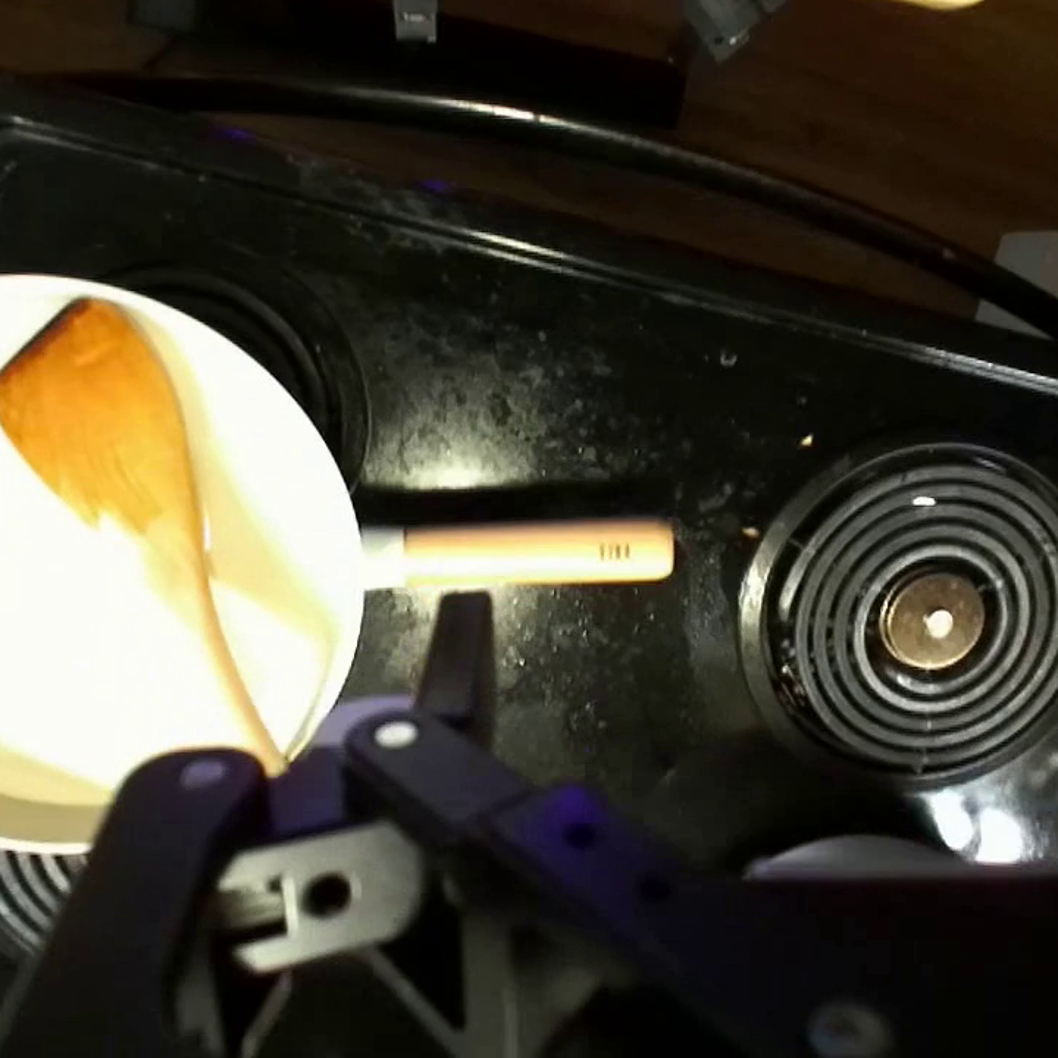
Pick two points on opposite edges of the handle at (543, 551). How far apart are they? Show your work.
Real span ≈ 15.8 cm
Opposite edges: (366, 555), (673, 549)
Apparent span = √((673 - 366)² + (555 - 549)²) = 307 px
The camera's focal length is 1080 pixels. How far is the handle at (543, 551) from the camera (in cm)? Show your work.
Distance from the camera = focal length · real span / apparent span = 1080 · 15.8 / 307 = 55.6 cm
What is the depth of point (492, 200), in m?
0.577
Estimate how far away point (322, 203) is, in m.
0.564
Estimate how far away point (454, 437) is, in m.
0.598
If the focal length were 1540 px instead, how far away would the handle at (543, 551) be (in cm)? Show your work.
Distance from the camera = focal length · real span / apparent span = 1540 · 15.8 / 307 = 79.3 cm
